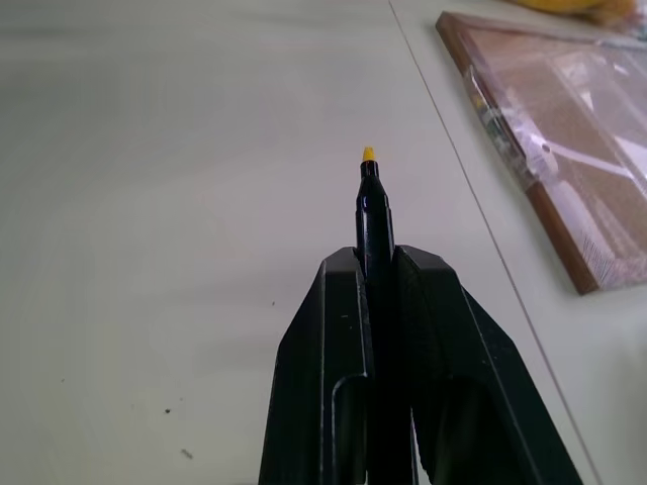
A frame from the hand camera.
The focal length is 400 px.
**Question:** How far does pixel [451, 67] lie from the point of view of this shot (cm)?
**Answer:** About 40.4 cm

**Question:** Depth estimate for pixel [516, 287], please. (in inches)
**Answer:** About 11.2 in

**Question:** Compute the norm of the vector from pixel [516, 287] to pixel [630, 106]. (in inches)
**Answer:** About 13.5 in

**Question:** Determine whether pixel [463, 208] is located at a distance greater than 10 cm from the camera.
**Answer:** Yes

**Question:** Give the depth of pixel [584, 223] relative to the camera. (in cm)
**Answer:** About 32.6 cm

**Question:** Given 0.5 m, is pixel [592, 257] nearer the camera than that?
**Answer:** Yes

